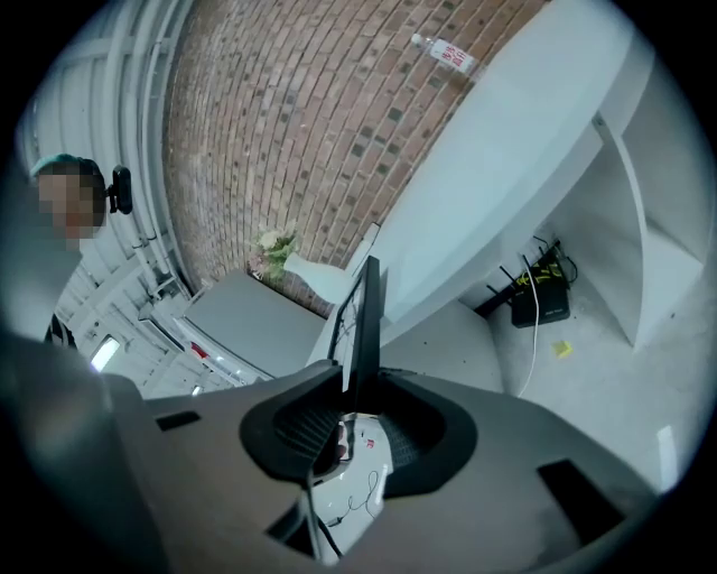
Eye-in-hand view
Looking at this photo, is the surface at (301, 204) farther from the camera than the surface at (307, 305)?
no
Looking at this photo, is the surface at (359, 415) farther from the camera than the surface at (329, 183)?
no
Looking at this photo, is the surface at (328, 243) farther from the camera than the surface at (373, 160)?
yes
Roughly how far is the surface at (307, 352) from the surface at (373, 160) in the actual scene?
104.2 centimetres
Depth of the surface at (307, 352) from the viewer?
95.8 centimetres
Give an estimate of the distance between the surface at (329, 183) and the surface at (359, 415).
76.4 centimetres
